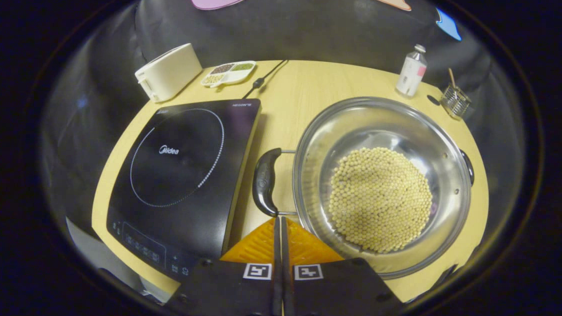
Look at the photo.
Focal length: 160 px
The black induction cooktop seen at [181, 160] vs the yellow table seen at [306, 86]: is the first one nearer the camera? Return a boolean.
True
quick q: the surface at [222, 196] under 0.3 m from the cam? Return a boolean.
True
Could you check if the surface at [302, 219] is closer to the camera than 0.34 m? Return a boolean.
True
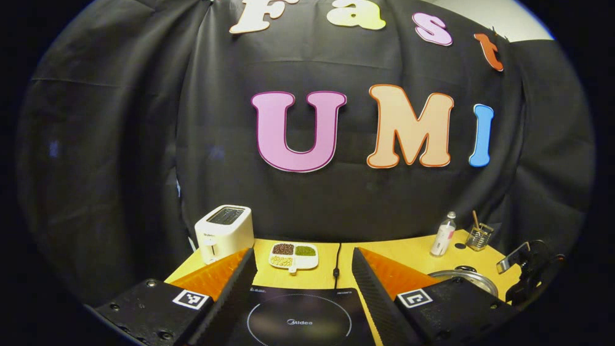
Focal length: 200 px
The surface at [205, 156] vs the surface at [414, 107]: is the first one nearer the camera? Return a boolean.
False
quick q: the surface at [386, 163] under 1.5 m from the cam? Return a boolean.
True
Could you check if the surface at [251, 55] is closer to the camera than 0.27 m? Return a boolean.
False
